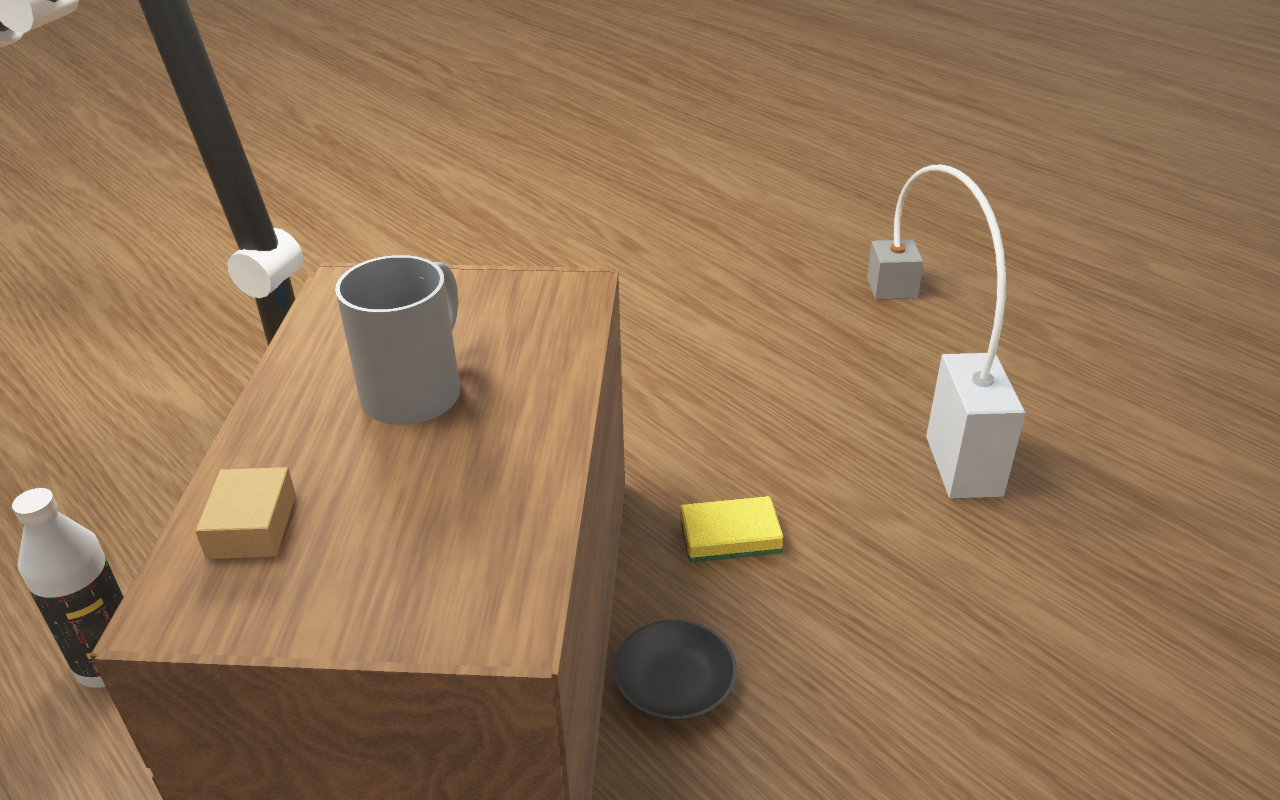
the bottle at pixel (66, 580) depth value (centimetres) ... 90.2
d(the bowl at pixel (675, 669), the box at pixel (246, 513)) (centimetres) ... 42.6
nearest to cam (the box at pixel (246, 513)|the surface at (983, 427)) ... box at pixel (246, 513)
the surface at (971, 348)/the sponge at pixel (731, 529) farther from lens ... surface at (971, 348)
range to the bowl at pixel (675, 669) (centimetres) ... 98.3
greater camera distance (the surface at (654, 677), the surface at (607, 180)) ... surface at (607, 180)
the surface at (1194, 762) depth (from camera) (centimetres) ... 90.5
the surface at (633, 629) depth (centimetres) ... 102.6
